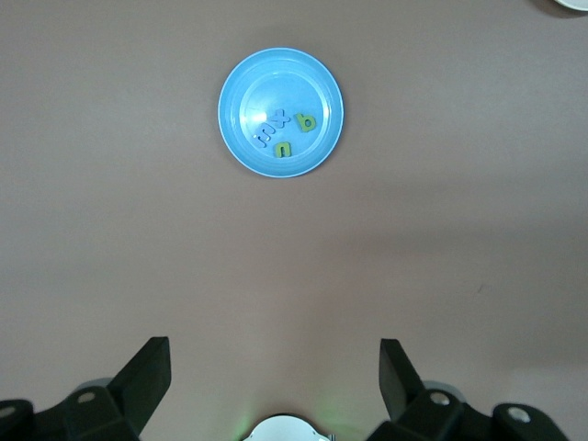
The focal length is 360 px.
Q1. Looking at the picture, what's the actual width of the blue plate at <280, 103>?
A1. Close to 0.198 m.

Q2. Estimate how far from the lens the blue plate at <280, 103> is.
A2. 0.579 m.

